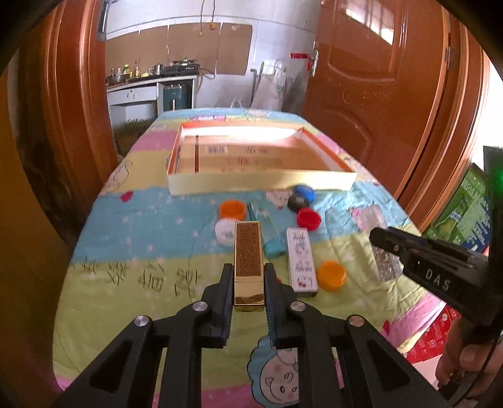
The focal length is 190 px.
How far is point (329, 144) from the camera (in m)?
0.480
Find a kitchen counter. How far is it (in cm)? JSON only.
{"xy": [151, 88], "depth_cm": 121.1}
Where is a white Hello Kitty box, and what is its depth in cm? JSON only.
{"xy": [301, 258], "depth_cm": 18.5}
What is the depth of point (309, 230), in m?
0.224
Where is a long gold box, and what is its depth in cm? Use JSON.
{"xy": [247, 258], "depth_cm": 11.6}
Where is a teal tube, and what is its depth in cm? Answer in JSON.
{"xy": [267, 228], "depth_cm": 21.0}
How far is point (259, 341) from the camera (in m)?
0.132
